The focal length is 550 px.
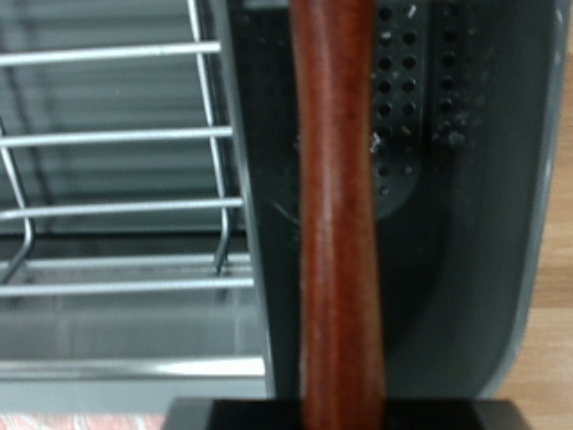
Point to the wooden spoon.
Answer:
(339,233)

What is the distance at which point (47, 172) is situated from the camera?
0.794 feet

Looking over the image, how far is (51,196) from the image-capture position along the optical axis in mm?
247

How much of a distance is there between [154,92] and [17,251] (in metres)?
0.095

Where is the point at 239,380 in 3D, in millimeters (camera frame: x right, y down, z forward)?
(-18, 53, 174)

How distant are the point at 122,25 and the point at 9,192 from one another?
95mm

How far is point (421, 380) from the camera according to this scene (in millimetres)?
142

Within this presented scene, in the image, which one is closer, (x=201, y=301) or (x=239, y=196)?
(x=201, y=301)

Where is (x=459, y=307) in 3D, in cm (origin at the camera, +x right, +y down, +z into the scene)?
(4.3, 2.4, 14.4)

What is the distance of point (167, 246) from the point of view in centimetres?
23.5

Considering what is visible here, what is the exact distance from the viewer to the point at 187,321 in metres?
0.189

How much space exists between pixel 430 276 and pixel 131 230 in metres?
0.140

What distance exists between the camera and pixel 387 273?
189 millimetres

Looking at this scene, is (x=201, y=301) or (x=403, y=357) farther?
(x=201, y=301)

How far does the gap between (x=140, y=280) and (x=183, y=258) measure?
2.1 centimetres

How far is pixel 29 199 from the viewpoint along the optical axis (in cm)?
24.8

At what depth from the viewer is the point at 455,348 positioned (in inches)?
5.40

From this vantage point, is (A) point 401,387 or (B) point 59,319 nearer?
(A) point 401,387
